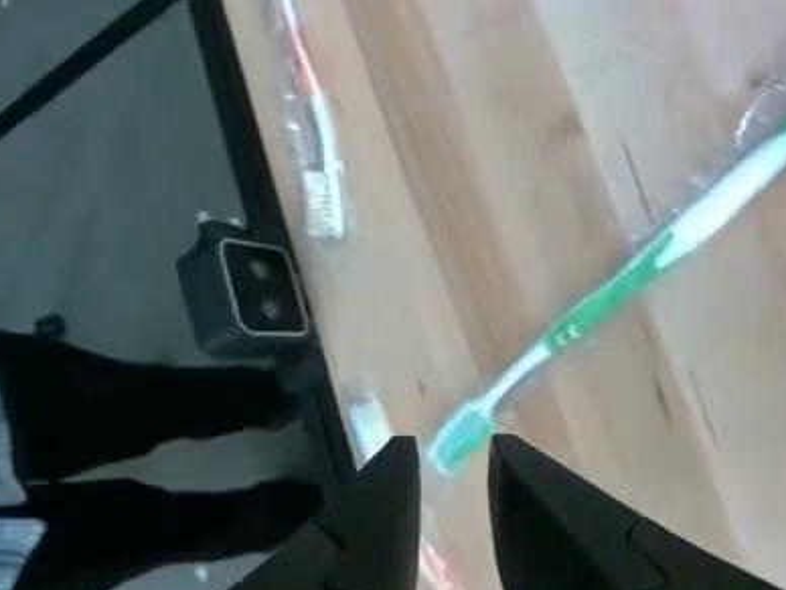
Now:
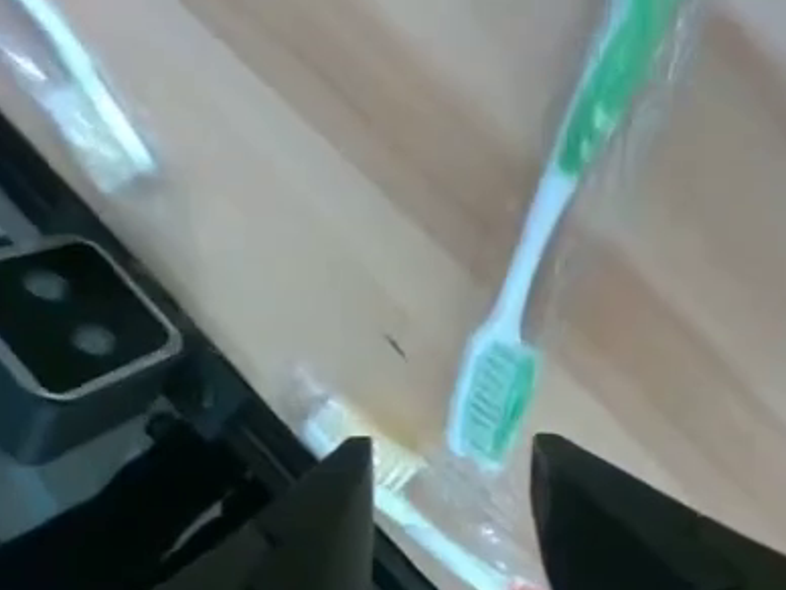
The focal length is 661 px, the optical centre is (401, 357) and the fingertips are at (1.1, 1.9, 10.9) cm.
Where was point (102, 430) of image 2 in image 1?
[252, 356]
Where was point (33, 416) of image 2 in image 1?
[224, 332]
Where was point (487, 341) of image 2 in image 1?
[472, 408]
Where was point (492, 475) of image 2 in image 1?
[441, 478]
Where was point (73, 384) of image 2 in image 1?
[255, 328]
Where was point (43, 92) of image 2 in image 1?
[304, 169]
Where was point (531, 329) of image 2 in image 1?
[496, 411]
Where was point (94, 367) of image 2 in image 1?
[266, 324]
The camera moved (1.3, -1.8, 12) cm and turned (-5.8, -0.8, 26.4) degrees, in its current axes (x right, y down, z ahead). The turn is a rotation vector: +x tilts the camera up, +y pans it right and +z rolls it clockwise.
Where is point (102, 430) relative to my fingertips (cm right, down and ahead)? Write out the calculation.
Match in image 1: (252, 356)
Lens distortion: small
With the camera's turn undone = (252, 356) rotated by (5.8, 0.8, -26.4) degrees = (261, 356)
Disparity in x = 261 - 102 = 159 px
Pixels from centre = 261 - 401 = -140 px
Depth = (focal length * move right - pixels from centre * move ahead) / disparity = (661 * 1.3 - (-140) * 12) / 159 = (859.3 - (-1680)) / 159 = 2539.3 / 159 = 16.0 cm
Right of the camera = (x - centre x) * depth / focal length = (102 - 401) * 16.0 / 661 = -7.2 cm
Down from the camera = (y - centre y) * depth / focal length = (430 - 357) * 16.0 / 661 = 1.8 cm
From the fingertips = (right, down, depth) - fingertips = (-7.2, 1.8, 16.0) - (1.1, 1.9, 10.9) = (-8.3, -0.1, 5.1) cm
Would closing now pinch that exact spot? no
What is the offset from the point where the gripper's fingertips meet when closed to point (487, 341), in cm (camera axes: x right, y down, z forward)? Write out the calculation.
Match in image 1: (472, 408)
Lens distortion: small
With the camera's turn undone = (472, 408) rotated by (5.8, 0.8, -26.4) degrees = (481, 304)
Disparity in y = 304 - 341 = -37 px
Pixels from centre = 304 - 357 = -53 px
Depth = (focal length * move down - pixels from centre * move ahead) / disparity = (661 * (-1.8) - (-53) * 12) / (-37) = (-1189.8 - (-636)) / (-37) = -553.8 / (-37) = 15.0 cm
Right of the camera = (x - centre x) * depth / focal length = (487 - 401) * 15.0 / 661 = 2.0 cm
Down from the camera = (y - centre y) * depth / focal length = (341 - 357) * 15.0 / 661 = -0.4 cm
From the fingertips = (right, down, depth) - fingertips = (2.0, -0.4, 15.0) - (1.1, 1.9, 10.9) = (0.9, -2.3, 4.1) cm
Would closing now pinch that exact spot? no
